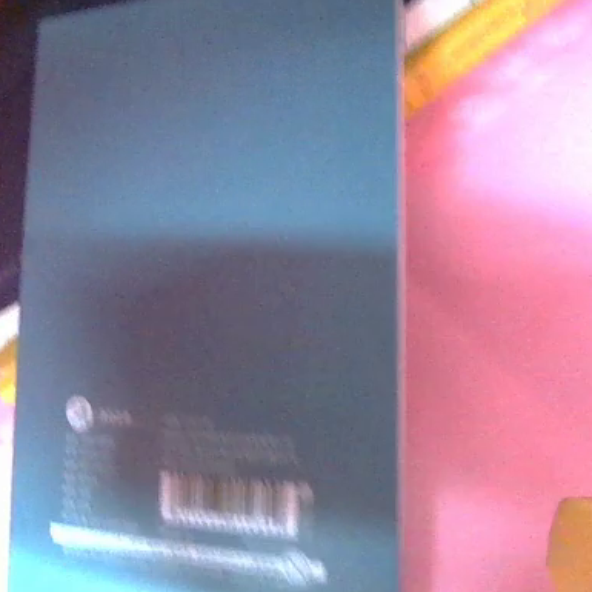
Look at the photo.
[request] Were the yellow-edged book swapped with the teal notebook, would the yellow-edged book move toward the left side of the frame?
[reply] Yes
[request] Interpolating halfway from the yellow-edged book toward the teal notebook, is the new point to the right or left of where you started?
[reply] Left
